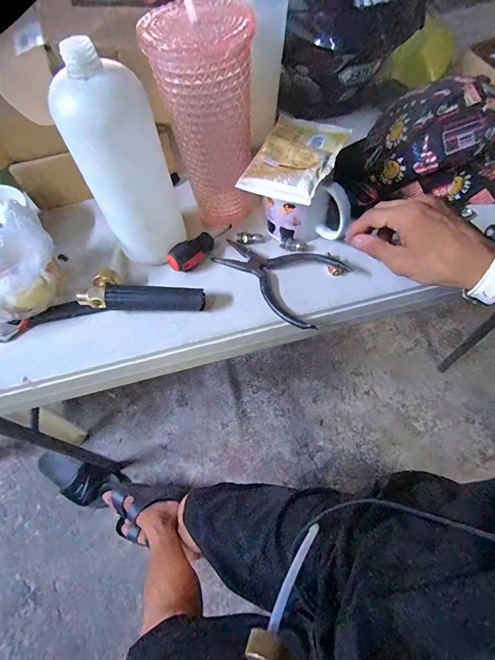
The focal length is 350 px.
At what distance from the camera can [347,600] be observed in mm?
368

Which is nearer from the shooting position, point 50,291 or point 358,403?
point 50,291

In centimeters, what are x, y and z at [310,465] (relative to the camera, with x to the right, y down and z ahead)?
(17.9, 38.4, 98.2)

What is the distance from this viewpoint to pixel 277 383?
3.620ft

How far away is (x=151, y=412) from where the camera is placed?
3.477 ft

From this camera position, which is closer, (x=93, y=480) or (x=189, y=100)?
(x=189, y=100)

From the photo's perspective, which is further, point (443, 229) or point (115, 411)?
point (115, 411)

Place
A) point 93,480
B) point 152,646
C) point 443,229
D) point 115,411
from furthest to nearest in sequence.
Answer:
point 115,411
point 93,480
point 152,646
point 443,229

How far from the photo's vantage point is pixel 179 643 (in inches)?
18.05

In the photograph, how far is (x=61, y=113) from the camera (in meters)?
0.291

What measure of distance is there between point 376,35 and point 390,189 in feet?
0.619

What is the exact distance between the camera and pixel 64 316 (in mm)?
399

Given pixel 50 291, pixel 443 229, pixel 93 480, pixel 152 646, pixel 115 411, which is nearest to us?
pixel 443 229

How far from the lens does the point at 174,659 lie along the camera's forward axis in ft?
1.473

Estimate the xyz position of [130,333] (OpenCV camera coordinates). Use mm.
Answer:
(-132, 4, 392)

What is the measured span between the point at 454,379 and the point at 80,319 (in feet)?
3.550

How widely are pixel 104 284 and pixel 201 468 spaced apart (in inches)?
29.89

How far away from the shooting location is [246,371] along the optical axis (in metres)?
1.117

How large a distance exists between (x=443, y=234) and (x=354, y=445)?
0.822 m

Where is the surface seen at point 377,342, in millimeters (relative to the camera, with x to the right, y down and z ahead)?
(425, 40, 1130)

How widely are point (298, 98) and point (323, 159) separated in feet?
0.791

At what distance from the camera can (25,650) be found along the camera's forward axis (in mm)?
818

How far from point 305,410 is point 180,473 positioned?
1.349 ft
